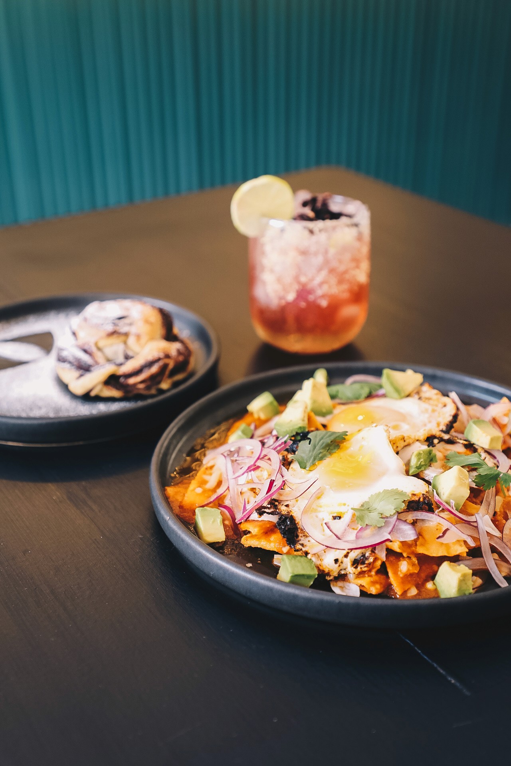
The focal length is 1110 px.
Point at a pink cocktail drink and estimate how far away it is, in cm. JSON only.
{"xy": [312, 274], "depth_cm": 74.5}
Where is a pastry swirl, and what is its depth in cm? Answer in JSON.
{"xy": [123, 351], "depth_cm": 73.7}
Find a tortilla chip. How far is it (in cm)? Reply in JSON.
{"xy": [264, 536], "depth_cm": 56.2}
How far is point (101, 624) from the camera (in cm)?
53.6
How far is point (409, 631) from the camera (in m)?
0.530
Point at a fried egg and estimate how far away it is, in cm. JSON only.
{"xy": [349, 493], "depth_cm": 56.3}
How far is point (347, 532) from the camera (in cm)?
54.8
